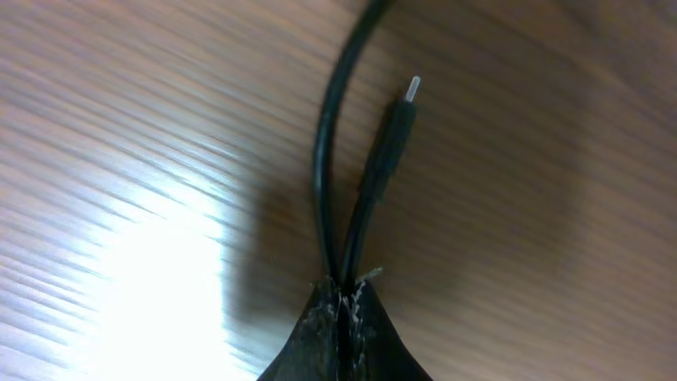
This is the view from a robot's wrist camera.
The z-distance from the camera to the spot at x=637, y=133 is 10.2cm.
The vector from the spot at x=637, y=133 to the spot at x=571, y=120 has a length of 2.2cm.
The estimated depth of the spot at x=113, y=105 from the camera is 8.6cm.
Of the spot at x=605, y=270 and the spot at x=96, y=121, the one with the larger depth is the spot at x=605, y=270.
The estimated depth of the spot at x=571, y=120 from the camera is 10.0cm.
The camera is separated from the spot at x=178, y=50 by 8.6cm.
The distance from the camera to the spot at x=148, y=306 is 9.5cm.
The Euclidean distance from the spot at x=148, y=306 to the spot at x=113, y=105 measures 5.5cm.
